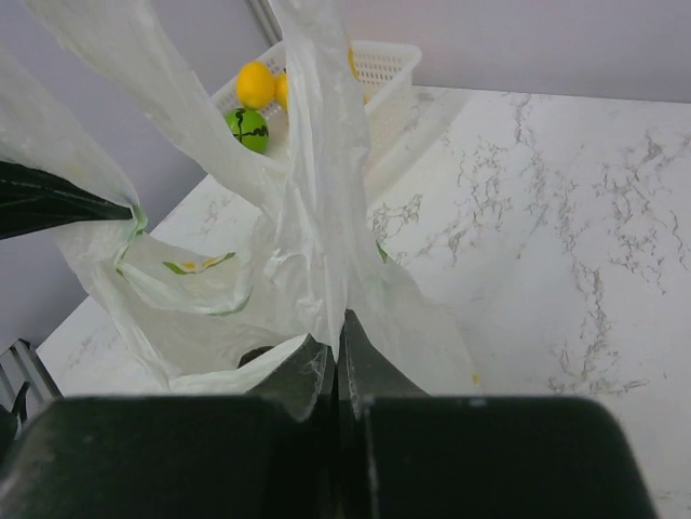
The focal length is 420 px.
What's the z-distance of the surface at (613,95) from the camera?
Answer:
about 54.2 cm
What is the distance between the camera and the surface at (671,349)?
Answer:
about 34.0 cm
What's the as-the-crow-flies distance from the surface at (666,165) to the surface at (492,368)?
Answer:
about 29.2 cm
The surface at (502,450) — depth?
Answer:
about 3.1 cm
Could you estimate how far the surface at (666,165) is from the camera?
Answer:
about 44.3 cm
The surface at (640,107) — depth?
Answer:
about 50.2 cm
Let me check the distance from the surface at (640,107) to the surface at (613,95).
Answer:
about 5.0 cm
